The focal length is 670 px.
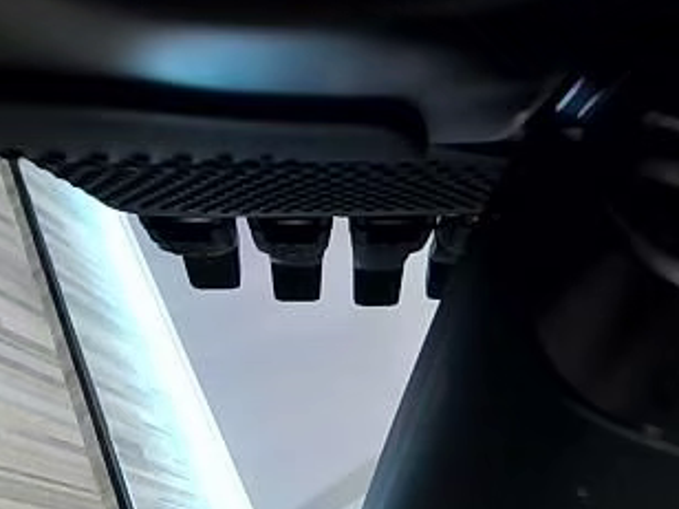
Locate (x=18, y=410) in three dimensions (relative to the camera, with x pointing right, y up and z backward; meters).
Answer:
(-0.559, -0.274, -1.146)

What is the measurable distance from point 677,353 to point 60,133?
0.054 metres

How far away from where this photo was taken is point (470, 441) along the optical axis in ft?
0.202

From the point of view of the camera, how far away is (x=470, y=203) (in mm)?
86

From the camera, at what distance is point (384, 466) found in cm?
8.2

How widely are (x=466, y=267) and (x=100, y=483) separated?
1.269m

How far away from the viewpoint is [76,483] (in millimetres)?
1131

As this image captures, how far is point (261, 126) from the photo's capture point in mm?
58

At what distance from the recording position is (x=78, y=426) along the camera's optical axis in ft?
4.110

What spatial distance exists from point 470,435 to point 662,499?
0.055 ft

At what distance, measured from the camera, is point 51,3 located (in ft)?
0.163

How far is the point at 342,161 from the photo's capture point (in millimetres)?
69

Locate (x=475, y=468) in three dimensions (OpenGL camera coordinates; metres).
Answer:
(0.013, -0.020, -0.061)

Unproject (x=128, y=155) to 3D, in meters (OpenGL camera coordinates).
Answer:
(-0.020, 0.009, -0.065)

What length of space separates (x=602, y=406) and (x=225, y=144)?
0.039m

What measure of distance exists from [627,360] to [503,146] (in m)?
0.021

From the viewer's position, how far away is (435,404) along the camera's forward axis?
0.220ft

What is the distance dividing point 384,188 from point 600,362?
0.038 meters
